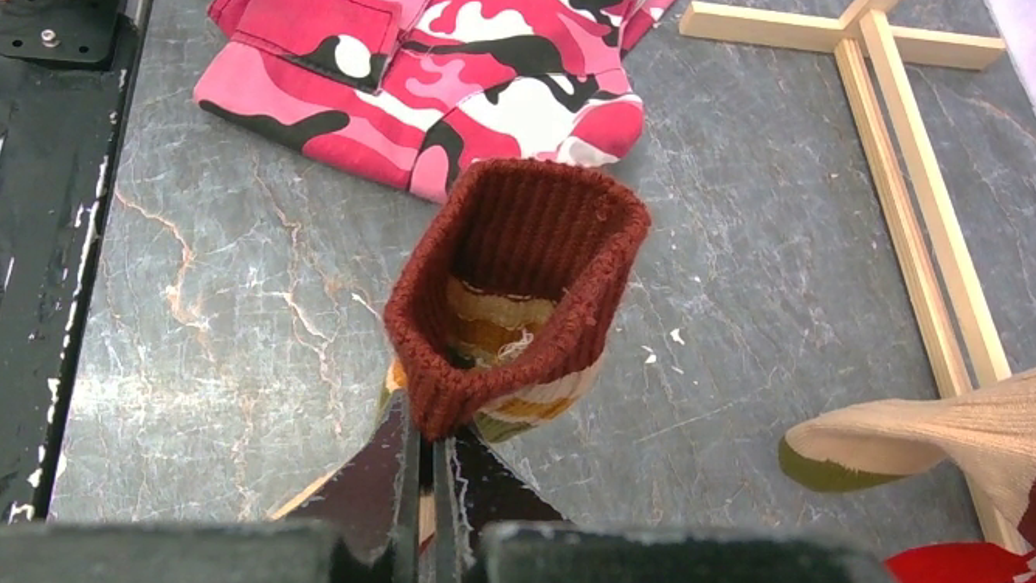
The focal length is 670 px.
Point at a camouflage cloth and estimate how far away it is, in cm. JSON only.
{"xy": [414, 64], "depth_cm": 43.0}
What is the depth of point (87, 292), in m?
0.381
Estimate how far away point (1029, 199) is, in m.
0.512
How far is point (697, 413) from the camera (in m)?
0.402
